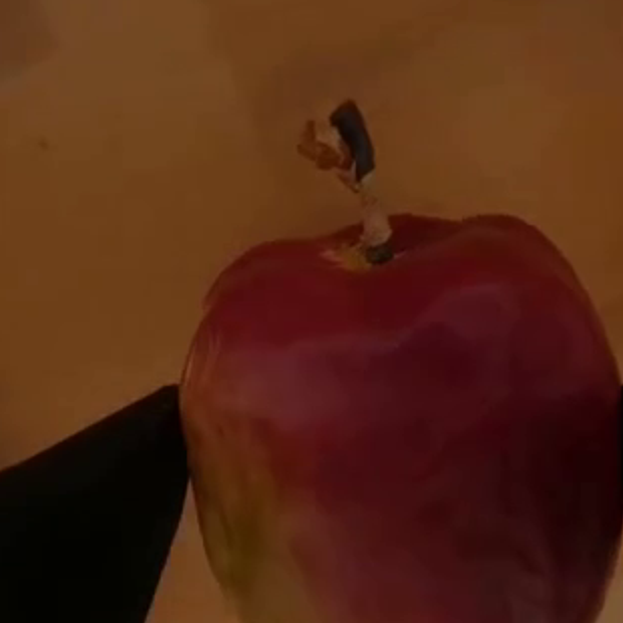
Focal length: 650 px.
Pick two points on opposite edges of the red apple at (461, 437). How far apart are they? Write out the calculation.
True span ≈ 6.2 cm
Edges: (187, 437), (617, 437)
Span in the image = 617 − 187 = 430 px
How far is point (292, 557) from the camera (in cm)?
8.7
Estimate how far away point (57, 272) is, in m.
0.14
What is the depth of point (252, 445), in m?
0.09
